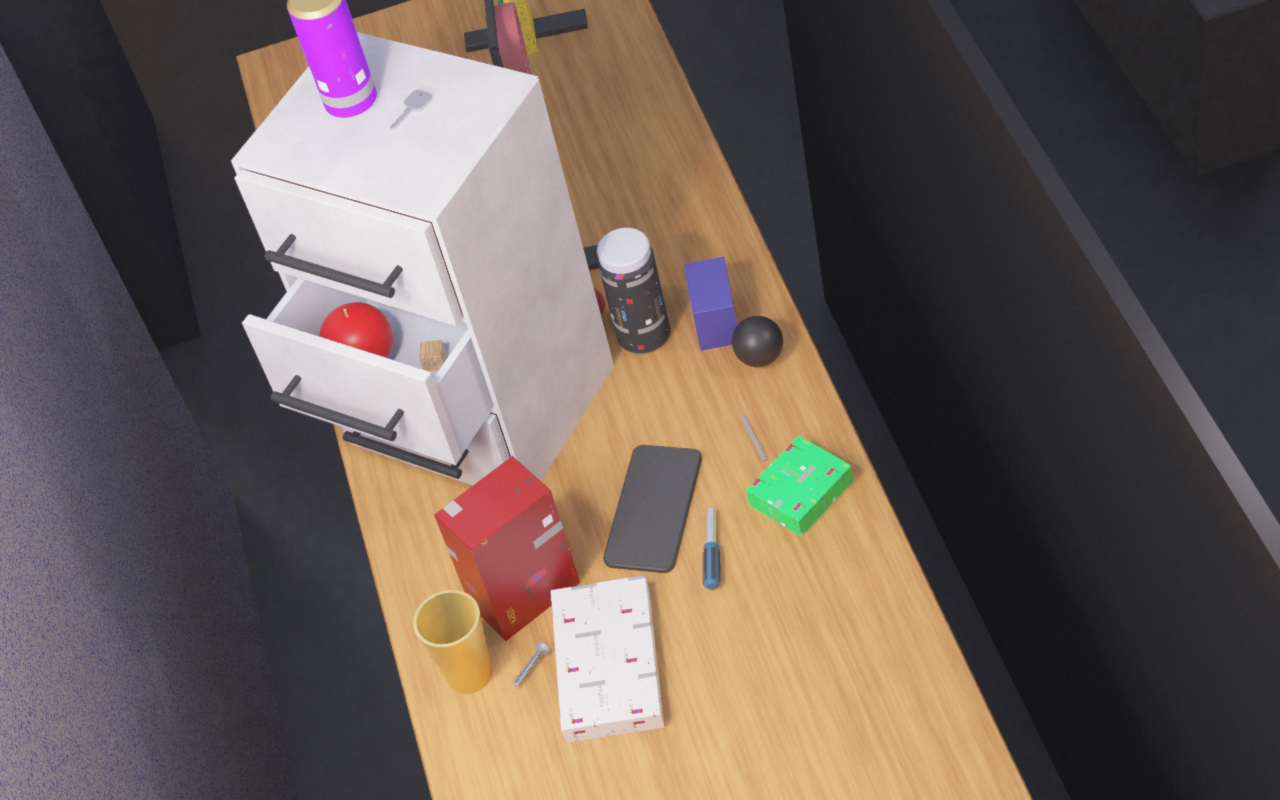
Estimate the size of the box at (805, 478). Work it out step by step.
True span ≈ 9.4 cm
Edge pixels: (769, 517), (829, 453)
Span in the image = sqrt((829 - 769)^2 + (517 - 453)^2) = 88 px
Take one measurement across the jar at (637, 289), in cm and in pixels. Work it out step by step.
True span ≈ 6.1 cm
Edge pixels: (606, 297), (660, 284)
Span in the image = sqrt((660 - 606)^2 + (297 - 284)^2) = 56 px
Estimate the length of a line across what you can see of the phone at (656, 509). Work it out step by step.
True span ≈ 7.5 cm
Edge pixels: (619, 500), (686, 517)
Span in the image = sqrt((686 - 619)^2 + (517 - 500)^2) = 69 px
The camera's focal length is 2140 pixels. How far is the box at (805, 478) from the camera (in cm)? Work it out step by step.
Depth = focal length * true span / span in the image = 2140 * 9.4 / 88 = 228.6 cm
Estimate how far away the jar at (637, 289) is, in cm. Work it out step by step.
Depth = focal length * true span / span in the image = 2140 * 6.1 / 56 = 233.1 cm
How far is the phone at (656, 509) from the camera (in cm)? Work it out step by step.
Depth = focal length * true span / span in the image = 2140 * 7.5 / 69 = 232.6 cm
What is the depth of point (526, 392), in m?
2.218
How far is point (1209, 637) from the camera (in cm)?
202.4
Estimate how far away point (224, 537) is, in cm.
323.7
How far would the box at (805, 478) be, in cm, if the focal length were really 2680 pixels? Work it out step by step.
Depth = focal length * true span / span in the image = 2680 * 9.4 / 88 = 286.3 cm
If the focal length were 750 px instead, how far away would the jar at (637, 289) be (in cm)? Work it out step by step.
Depth = focal length * true span / span in the image = 750 * 6.1 / 56 = 81.7 cm
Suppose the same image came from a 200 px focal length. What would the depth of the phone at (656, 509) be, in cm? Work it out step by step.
Depth = focal length * true span / span in the image = 200 * 7.5 / 69 = 21.7 cm
